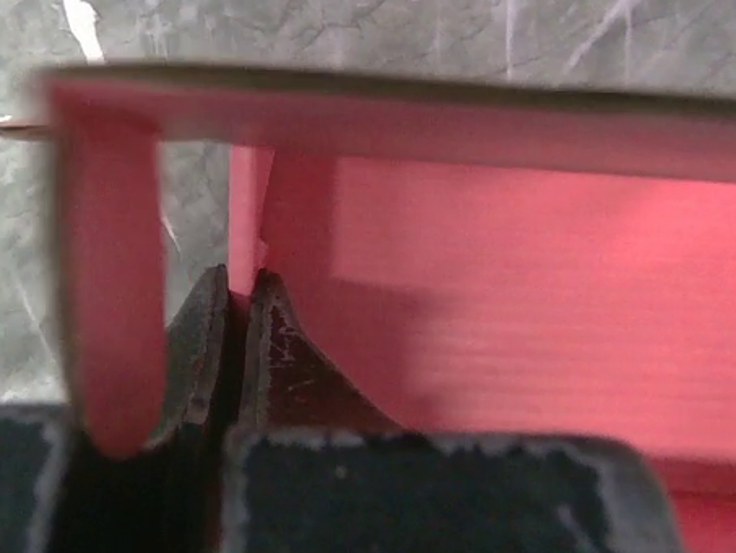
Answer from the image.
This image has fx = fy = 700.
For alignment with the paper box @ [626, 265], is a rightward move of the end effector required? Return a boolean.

True

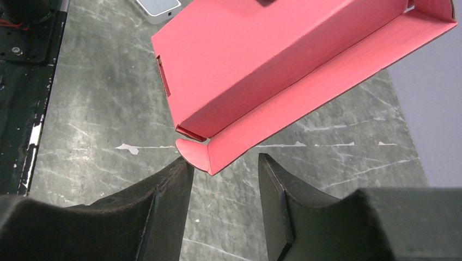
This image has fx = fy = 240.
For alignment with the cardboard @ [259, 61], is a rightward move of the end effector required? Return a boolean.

True

